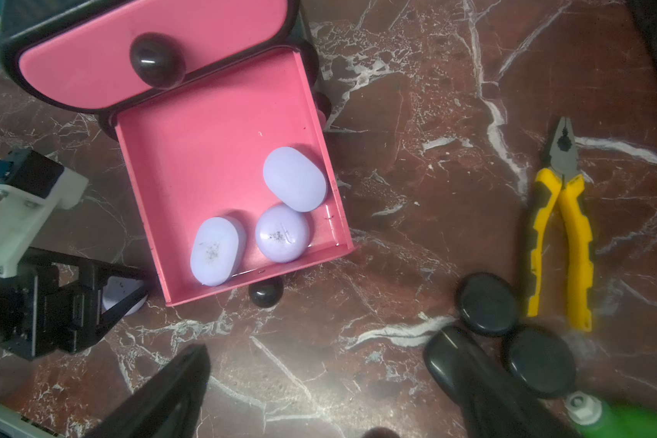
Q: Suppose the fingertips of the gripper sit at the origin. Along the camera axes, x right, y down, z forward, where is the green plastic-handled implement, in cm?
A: (20.5, 9.0, 8.7)
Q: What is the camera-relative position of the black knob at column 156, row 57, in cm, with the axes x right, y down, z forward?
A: (-10.6, -8.7, 16.1)
